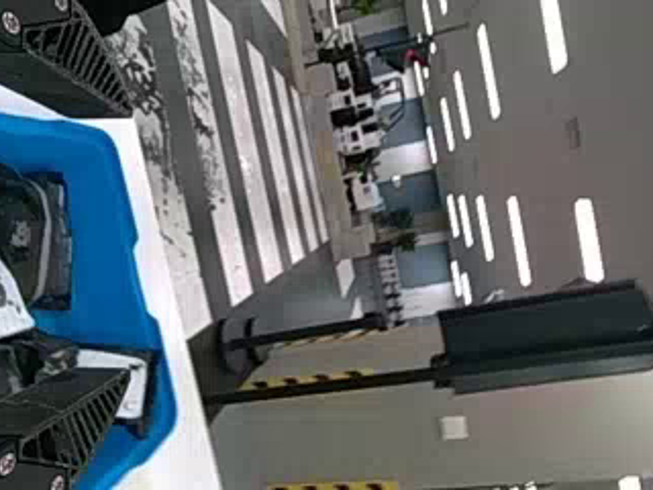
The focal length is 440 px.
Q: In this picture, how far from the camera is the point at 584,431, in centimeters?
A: 235 centimeters.
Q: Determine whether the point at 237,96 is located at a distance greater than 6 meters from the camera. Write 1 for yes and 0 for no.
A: 0
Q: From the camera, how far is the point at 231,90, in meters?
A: 3.44 meters.
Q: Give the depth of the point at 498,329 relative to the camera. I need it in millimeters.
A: 1698 millimeters.
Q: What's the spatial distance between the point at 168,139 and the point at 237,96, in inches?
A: 57 inches.
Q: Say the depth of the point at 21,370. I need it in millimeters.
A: 360 millimeters.
